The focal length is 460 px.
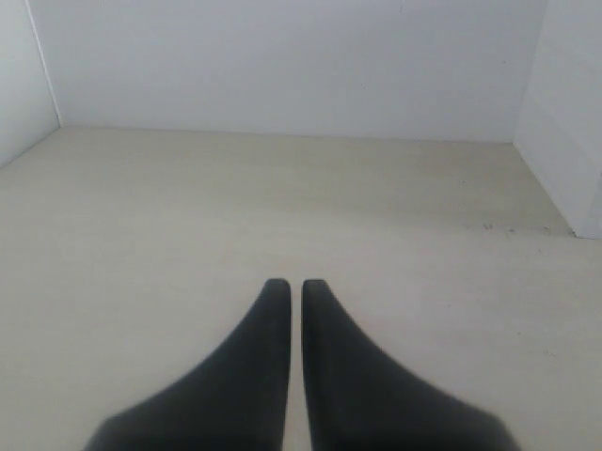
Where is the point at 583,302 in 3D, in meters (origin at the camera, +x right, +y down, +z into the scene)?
(0.226, 0.078, 0.372)

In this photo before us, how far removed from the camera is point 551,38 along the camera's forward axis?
0.546m

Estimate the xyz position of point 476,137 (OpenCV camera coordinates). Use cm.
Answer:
(24.7, -9.3, 64.8)

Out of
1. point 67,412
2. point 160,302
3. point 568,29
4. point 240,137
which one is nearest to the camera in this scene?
point 67,412

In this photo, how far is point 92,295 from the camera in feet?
1.269

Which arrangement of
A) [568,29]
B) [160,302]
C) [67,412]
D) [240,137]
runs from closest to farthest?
[67,412]
[160,302]
[568,29]
[240,137]

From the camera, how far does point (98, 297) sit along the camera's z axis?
384 millimetres

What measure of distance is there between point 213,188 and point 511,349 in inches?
13.65

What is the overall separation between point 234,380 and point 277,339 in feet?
0.050

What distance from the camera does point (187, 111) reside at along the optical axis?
67.5 centimetres

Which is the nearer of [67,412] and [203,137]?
[67,412]

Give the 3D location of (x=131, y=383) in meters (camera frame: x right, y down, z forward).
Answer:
(-0.112, 0.120, 0.312)

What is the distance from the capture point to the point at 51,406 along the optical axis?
29.9 cm

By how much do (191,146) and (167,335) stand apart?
1.141 ft

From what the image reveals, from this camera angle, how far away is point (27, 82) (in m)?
0.637

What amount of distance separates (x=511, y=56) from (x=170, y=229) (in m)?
0.467

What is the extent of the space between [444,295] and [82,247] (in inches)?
13.13

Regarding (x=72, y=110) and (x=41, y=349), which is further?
(x=72, y=110)

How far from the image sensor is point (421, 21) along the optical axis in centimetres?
58.2

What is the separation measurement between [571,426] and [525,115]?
1.408ft

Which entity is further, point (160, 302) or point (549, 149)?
point (549, 149)

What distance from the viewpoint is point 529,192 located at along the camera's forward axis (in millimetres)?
521

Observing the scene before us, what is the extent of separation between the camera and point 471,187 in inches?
20.97
